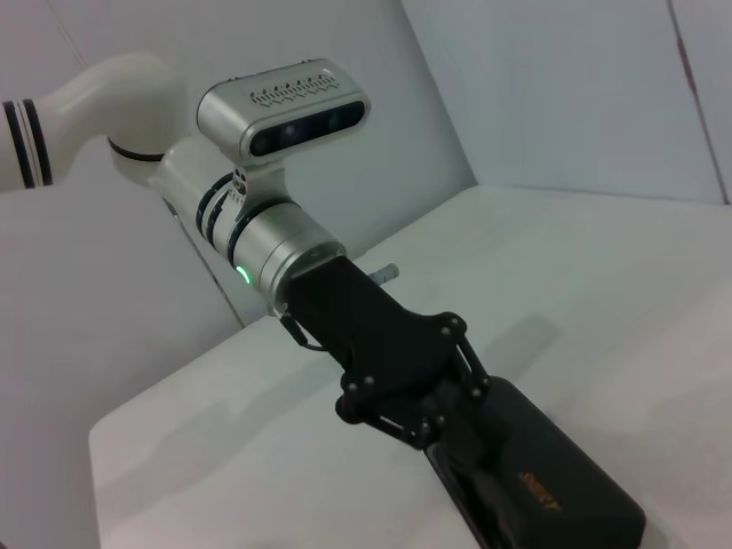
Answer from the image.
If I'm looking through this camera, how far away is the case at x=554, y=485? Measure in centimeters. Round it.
Roughly 38 centimeters.

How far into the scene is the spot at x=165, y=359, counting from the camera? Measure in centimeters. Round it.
About 90 centimeters from the camera.

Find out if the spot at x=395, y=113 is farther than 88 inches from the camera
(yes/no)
No

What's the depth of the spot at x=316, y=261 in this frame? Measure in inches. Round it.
I'd estimate 17 inches.

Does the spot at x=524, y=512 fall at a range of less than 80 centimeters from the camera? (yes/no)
Yes

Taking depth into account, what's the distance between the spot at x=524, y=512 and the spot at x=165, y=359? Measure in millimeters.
About 642 millimeters.

